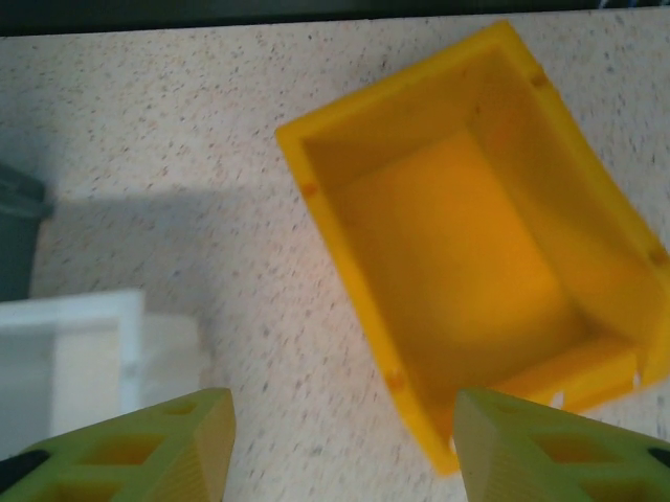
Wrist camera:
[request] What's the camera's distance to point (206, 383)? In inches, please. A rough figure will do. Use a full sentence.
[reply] From where the picture was taken, point (206, 383) is about 10in away.
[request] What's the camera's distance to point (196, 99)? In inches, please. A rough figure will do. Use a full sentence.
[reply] The estimated depth of point (196, 99) from the camera is 11in.
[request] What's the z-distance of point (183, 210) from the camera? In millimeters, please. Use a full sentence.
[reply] Looking through the camera, point (183, 210) is about 273mm away.
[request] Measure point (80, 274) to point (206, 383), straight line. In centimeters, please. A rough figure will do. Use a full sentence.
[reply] In the real scene, point (80, 274) and point (206, 383) are separated by 12cm, point to point.
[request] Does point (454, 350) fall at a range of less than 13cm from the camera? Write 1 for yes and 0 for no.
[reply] 0
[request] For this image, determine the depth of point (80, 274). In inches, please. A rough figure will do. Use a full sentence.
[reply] Point (80, 274) is at a depth of 11in.
